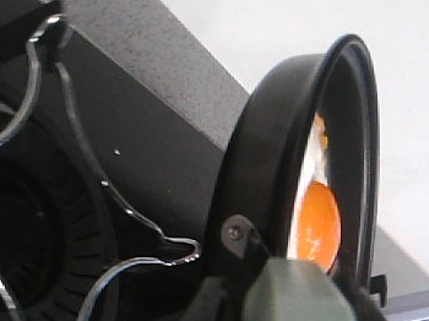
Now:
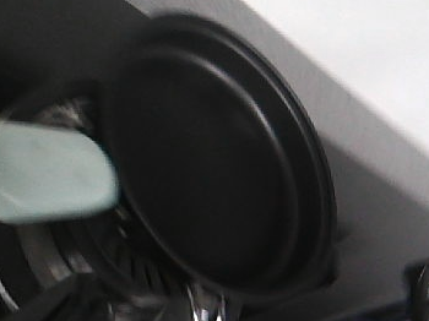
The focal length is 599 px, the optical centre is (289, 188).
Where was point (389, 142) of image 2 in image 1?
hidden
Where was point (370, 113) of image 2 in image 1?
hidden
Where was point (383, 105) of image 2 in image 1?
hidden
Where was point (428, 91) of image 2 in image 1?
hidden
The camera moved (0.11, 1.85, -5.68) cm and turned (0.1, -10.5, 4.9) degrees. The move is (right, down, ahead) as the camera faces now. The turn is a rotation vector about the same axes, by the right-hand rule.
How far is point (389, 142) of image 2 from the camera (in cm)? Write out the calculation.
In image 1: hidden, so can't triangulate
Estimated depth ≈ 71.4 cm
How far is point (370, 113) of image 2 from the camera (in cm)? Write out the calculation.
In image 1: hidden, so can't triangulate
Estimated depth ≈ 69.9 cm
